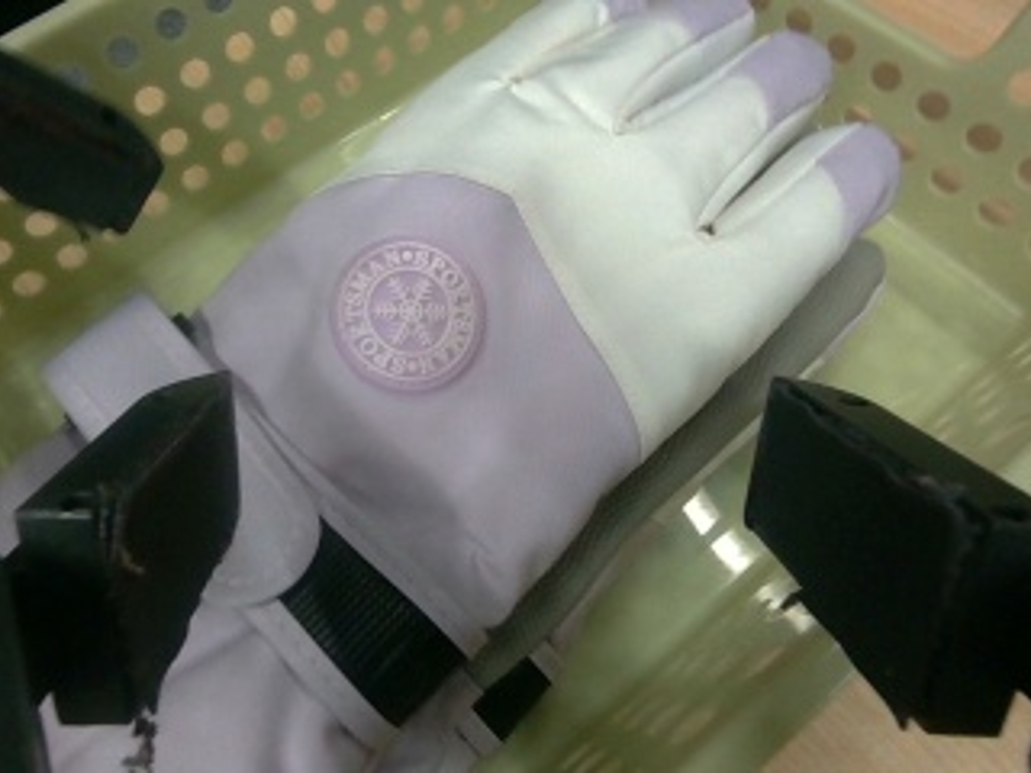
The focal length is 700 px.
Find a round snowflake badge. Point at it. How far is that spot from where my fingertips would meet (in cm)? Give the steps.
Where the fingertips would meet: pixel (479, 426), depth ~ 11.2 cm
Round snowflake badge: pixel (407, 301), depth ~ 13.4 cm
Ahead = object depth - fingertip depth = 13.4 - 11.2 = 2.2 cm
Right of the fingertips ~ -1.2 cm
Down from the fingertips ~ -2.3 cm
Total distance = sqrt(ahead**2 + right**2 + down**2) = sqrt(2.2**2 + (-1.2)**2 + (-2.3)**2) = 3.4 cm
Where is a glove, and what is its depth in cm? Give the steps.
Pixel: (504, 304)
Edges: (290, 219), (591, 501)
Size in pixels = sqrt((591 - 290)**2 + (501 - 219)**2) = 412 px
True size ~ 8.5 cm
Depth = focal length * true size / size in pixels = 700 * 8.5 / 412 = 14.4 cm
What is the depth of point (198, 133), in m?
0.215
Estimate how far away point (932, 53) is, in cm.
18.1
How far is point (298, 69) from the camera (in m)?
0.221
